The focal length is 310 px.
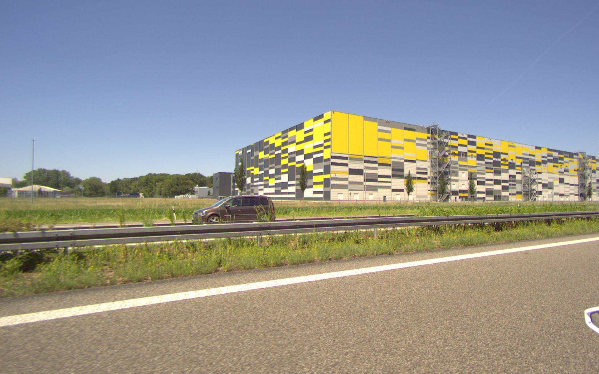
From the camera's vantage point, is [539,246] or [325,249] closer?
[325,249]

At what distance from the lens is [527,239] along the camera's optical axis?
10019 mm

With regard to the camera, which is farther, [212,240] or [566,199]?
[566,199]

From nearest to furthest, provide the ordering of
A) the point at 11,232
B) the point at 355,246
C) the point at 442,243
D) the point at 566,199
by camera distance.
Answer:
the point at 11,232 → the point at 355,246 → the point at 442,243 → the point at 566,199

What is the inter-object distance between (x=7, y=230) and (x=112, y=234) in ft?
5.18

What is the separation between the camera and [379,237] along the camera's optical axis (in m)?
8.86

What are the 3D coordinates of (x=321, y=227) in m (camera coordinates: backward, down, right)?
(-8.52, 1.03, 0.55)

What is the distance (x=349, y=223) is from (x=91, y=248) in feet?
21.1

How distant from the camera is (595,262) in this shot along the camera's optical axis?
6.80 meters

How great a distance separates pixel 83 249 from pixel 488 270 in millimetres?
8408

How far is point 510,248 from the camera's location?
841 centimetres

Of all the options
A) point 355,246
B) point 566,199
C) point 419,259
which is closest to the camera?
point 419,259

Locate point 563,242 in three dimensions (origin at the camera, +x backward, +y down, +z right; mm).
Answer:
(-9661, 1591, 8223)

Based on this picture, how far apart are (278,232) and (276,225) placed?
0.94 feet

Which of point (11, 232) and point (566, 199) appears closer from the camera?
point (11, 232)

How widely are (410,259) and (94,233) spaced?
6.48 m

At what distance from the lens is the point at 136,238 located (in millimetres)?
6313

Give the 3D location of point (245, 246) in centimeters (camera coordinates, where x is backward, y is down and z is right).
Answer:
(-748, 134, -136)

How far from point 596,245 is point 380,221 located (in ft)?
20.7

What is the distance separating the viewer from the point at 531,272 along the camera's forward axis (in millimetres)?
5906

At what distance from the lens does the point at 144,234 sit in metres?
6.41

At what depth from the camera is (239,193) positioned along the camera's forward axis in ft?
209

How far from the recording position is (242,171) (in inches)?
2500
